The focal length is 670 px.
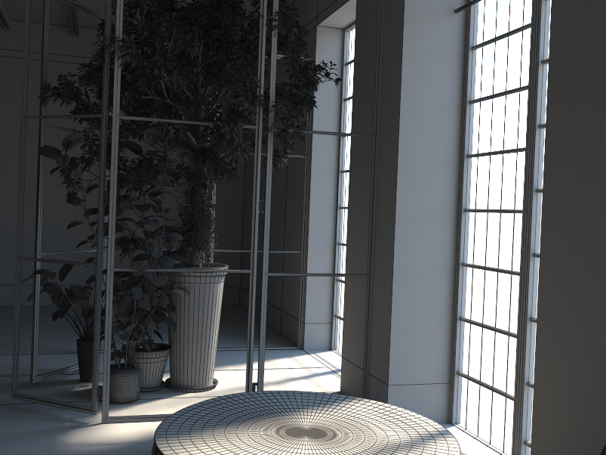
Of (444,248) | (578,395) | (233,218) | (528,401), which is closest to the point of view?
(578,395)

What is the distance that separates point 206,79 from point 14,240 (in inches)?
218

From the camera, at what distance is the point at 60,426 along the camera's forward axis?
478cm

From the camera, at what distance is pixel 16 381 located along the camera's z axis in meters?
5.19

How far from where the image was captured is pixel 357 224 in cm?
585

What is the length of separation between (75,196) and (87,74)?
1039mm

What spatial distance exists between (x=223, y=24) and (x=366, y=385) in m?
3.25

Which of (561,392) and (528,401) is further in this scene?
(528,401)

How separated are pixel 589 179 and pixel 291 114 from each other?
2491 mm

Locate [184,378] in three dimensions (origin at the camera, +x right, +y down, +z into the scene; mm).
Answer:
(-1041, 1322, 5861)

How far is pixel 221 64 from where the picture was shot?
584 cm

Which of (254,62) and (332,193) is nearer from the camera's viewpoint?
(254,62)

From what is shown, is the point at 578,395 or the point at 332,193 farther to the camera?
the point at 332,193

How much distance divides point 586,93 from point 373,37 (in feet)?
8.95

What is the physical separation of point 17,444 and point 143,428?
85 centimetres

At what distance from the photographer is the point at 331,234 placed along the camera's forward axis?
7875 mm

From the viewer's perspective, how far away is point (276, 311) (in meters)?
8.98

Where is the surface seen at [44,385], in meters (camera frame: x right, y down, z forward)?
(-2.27, 1.39, 5.81)

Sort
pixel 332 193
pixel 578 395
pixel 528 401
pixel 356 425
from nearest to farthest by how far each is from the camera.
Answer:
pixel 578 395, pixel 356 425, pixel 528 401, pixel 332 193

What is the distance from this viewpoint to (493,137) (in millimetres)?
4921

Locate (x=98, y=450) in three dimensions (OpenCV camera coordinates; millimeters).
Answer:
(-1343, 1459, 4368)

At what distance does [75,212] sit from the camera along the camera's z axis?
10317mm

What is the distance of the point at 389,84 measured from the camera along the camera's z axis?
5303 millimetres
